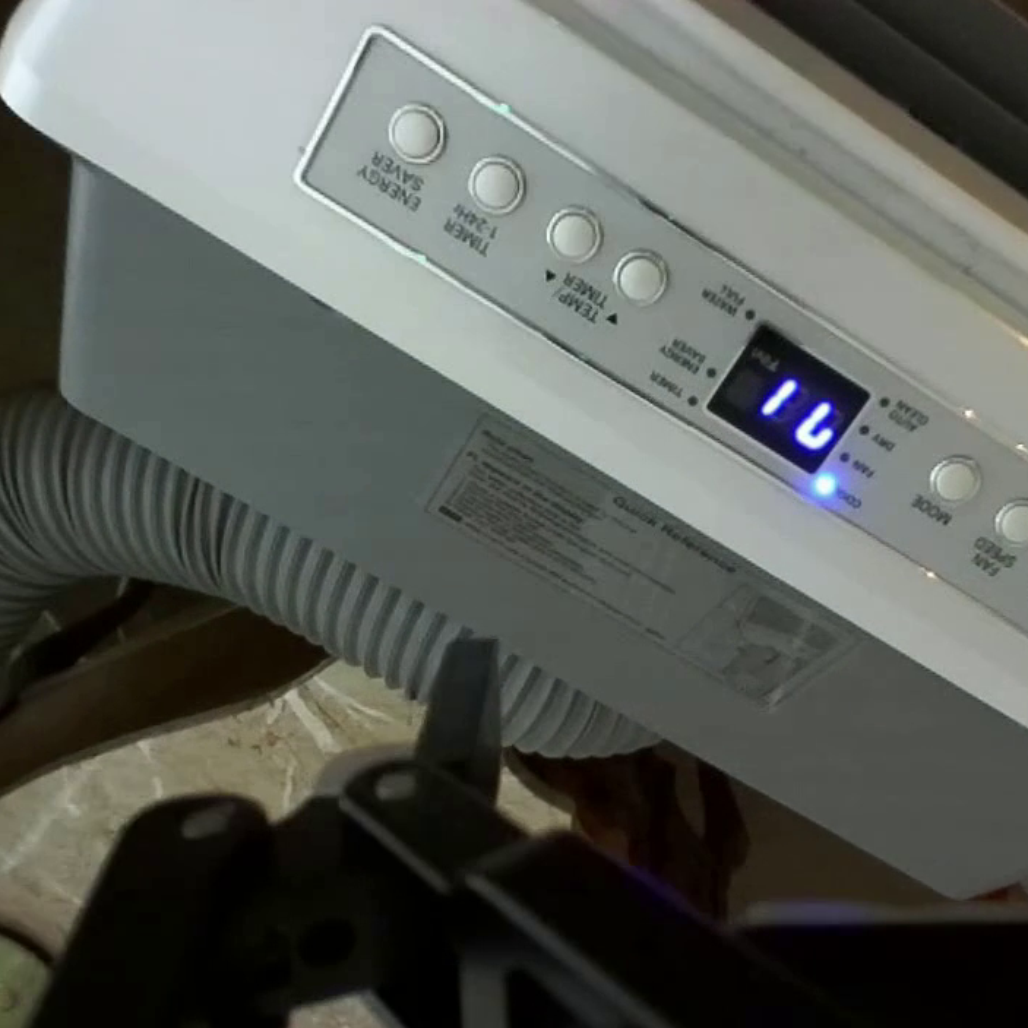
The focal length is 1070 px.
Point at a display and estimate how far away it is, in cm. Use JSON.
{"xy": [787, 399], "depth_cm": 31.9}
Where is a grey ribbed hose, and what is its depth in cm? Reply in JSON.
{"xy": [32, 506], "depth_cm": 64.4}
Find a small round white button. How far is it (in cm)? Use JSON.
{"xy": [416, 129], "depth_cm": 29.4}
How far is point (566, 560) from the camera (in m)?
0.39
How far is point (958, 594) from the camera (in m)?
0.34
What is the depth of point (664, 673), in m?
0.41
